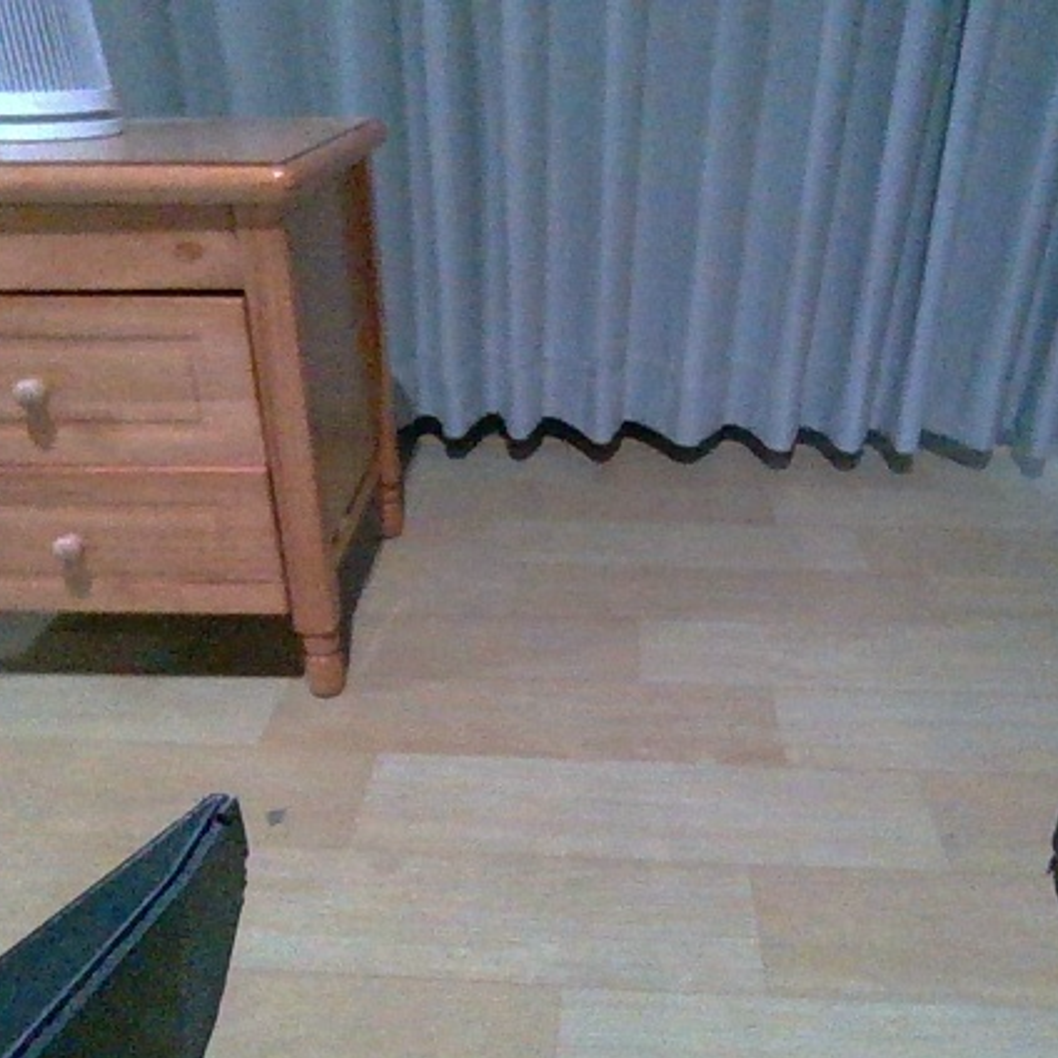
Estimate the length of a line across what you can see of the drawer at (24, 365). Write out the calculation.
Actual size ≈ 13.4 cm
Opposite edges: (24, 298), (24, 462)
Size in the image = 462 − 298 = 164 px
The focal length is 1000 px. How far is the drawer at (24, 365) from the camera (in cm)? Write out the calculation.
Distance = focal length × actual size / size in the image = 1000 × 13.4 / 164 = 81.7 cm
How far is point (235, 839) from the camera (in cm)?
9.9
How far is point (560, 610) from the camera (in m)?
1.147
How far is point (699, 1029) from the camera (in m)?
0.683
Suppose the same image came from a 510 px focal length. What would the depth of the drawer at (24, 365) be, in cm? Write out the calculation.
Distance = focal length × actual size / size in the image = 510 × 13.4 / 164 = 41.7 cm
